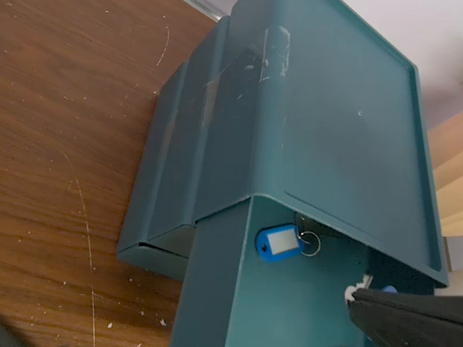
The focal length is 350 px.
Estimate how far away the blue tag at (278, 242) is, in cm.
28.8
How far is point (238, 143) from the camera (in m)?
0.224
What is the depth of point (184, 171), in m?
0.275
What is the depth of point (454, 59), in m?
0.575
